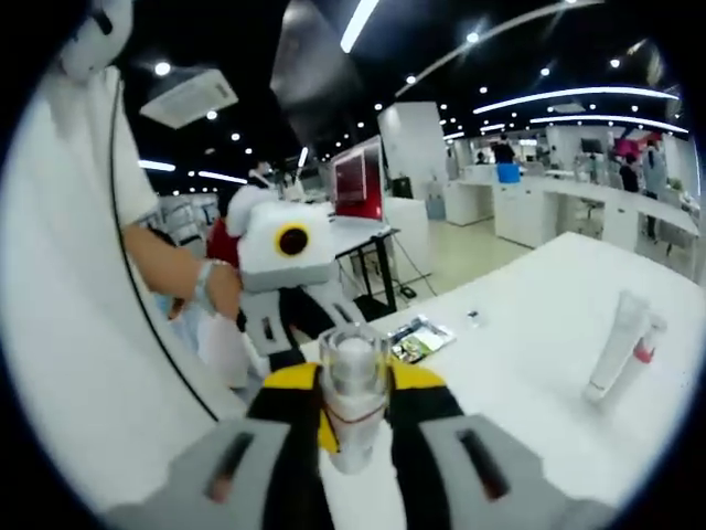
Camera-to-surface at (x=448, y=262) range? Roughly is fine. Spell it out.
eight feet
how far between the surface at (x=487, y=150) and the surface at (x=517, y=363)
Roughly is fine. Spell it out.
nineteen feet
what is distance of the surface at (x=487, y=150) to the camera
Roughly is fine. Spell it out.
fourteen feet
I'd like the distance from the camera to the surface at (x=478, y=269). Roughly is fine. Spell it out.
seven feet
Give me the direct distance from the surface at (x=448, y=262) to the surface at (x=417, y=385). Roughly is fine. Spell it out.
eight feet
